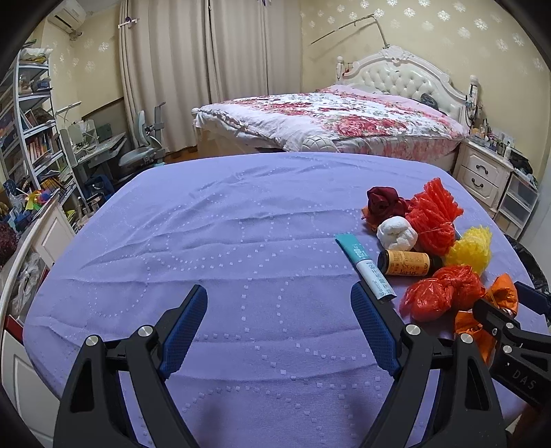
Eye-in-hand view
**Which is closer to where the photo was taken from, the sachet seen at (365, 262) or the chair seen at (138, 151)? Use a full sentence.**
Of the two, the sachet seen at (365, 262) and the chair seen at (138, 151), the one nearest the camera is the sachet.

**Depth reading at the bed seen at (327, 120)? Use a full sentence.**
The bed seen at (327, 120) is at a depth of 0.622m.

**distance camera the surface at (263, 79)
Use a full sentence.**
By my estimate, the surface at (263, 79) is 2.360m from the camera.

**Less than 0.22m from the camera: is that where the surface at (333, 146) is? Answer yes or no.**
No

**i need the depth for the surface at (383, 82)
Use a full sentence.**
By my estimate, the surface at (383, 82) is 1.758m from the camera.

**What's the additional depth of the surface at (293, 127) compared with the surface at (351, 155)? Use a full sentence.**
From the camera, the surface at (293, 127) is more distant than the surface at (351, 155) by 0.166m.

